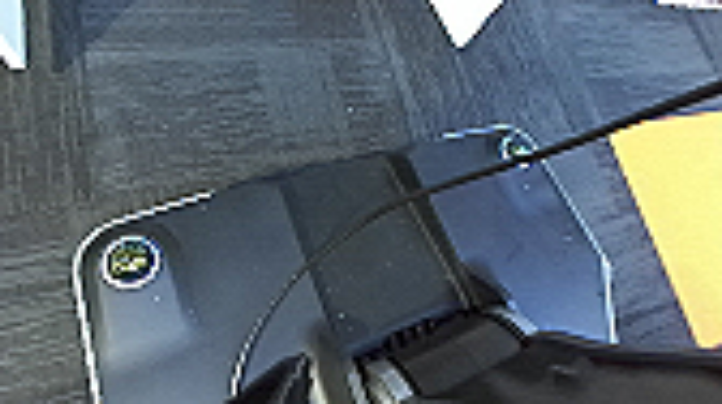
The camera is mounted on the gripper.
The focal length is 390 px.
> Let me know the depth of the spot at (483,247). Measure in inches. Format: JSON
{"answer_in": 21.2}
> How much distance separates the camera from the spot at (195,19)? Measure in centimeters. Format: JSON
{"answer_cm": 80.5}
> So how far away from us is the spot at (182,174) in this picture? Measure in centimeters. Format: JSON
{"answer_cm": 71.3}
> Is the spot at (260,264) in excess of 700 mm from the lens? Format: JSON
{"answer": false}
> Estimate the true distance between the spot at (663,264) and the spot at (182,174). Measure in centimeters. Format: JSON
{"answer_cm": 120.5}
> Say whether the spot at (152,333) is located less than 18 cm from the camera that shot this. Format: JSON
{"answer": false}
